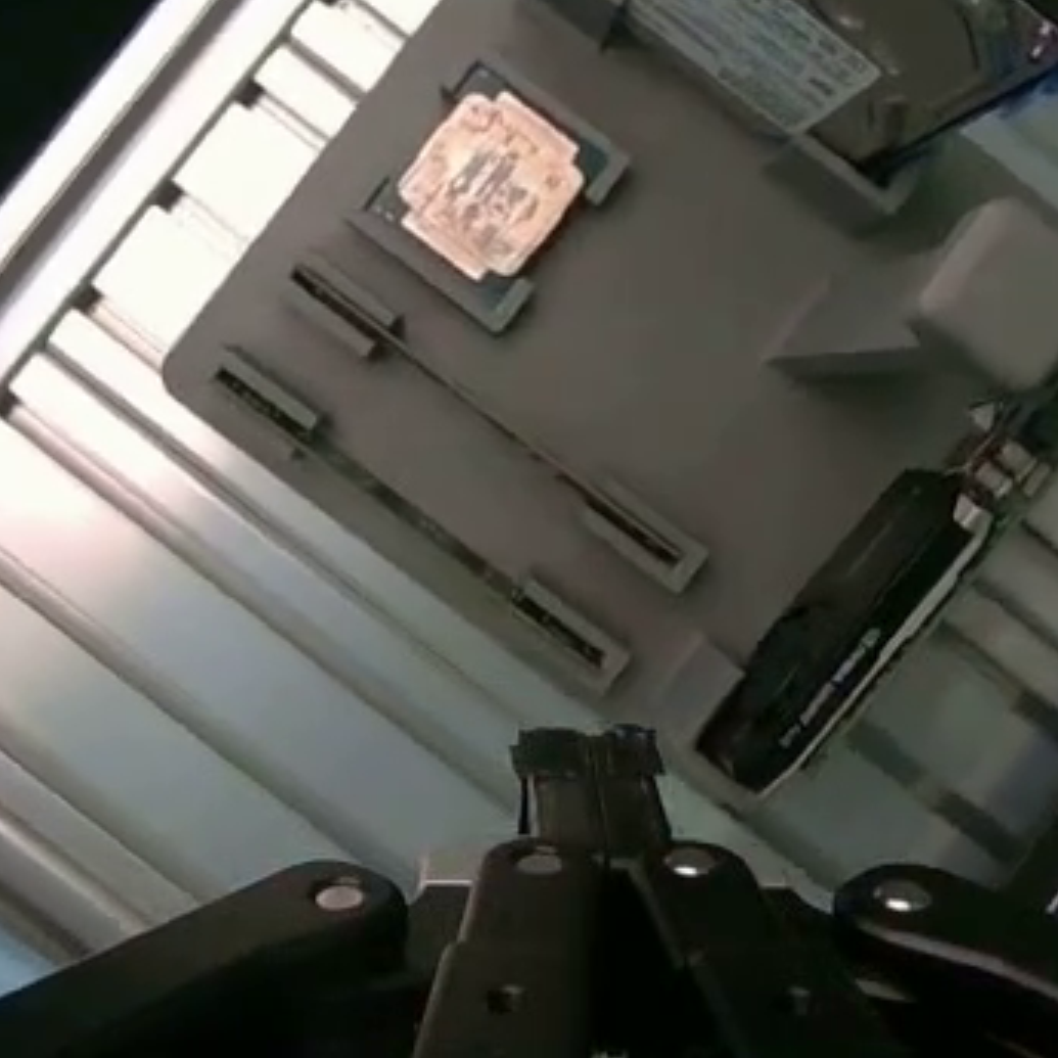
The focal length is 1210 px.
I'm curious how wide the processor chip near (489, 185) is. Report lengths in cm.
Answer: 4.4
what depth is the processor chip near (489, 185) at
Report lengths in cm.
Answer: 34.9
